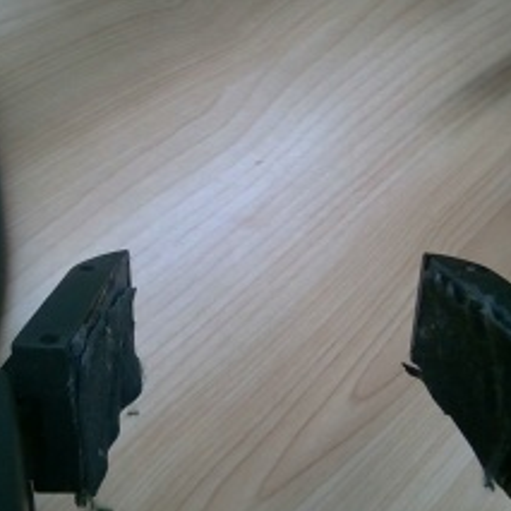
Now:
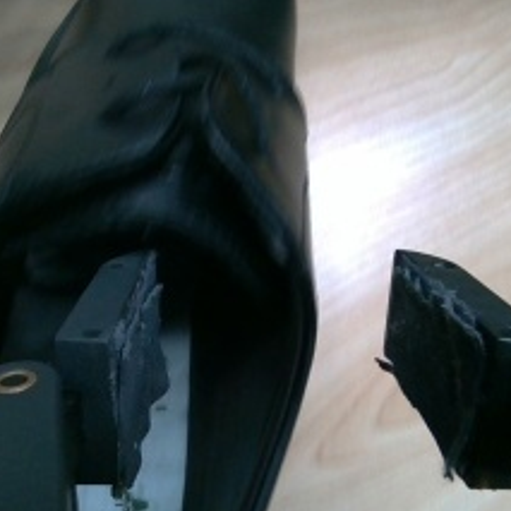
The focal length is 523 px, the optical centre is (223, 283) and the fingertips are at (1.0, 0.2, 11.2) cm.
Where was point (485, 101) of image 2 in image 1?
[267, 132]
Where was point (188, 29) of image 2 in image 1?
out of view
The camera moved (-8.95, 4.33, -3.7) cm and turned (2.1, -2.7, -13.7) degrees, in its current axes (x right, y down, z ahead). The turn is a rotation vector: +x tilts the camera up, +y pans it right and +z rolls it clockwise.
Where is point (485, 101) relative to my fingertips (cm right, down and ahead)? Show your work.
Same point in image 1: (267, 132)
Lens distortion: small
Corrected for the turn = (267, 132) rotated by (-2.1, 2.7, 13.7) degrees = (323, 169)
Disparity in x = 323 - 485 = -162 px
Pixels from centre = 323 - 223 = 100 px
Depth = (focal length × move right - pixels from centre × move ahead) / disparity = (523 × (-8.95) - 100 × (-3.7)) / (-162) = (-4680.85 - (-370)) / (-162) = -4310.85 / (-162) = 26.6 cm
Right of the camera ≈ 13.5 cm
Down from the camera ≈ -9.3 cm
From the fingertips = (right, down, depth) - fingertips = (13.5, -9.3, 26.6) - (1.0, 0.2, 11.2) = (12.5, -9.5, 15.4) cm
If I closed now, would that point be between the fingertips? no
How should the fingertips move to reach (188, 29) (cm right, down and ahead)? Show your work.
Same point in image 1: out of view, so can't triangulate
Estimated depth ≈ 12.7 cm
Right of the camera = (x - centre x) × depth / focal length = (188 - 223) × 12.7 / 523 = -0.8 cm
Down from the camera = (y - centre y) × depth / focal length = (29 - 283) × 12.7 / 523 = -6.2 cm
From the fingertips = (right, down, depth) - fingertips = (-0.8, -6.2, 12.7) - (1.0, 0.2, 11.2) = (-1.8, -6.4, 1.5) cm
If I closed now, would that point be between the fingertips? no
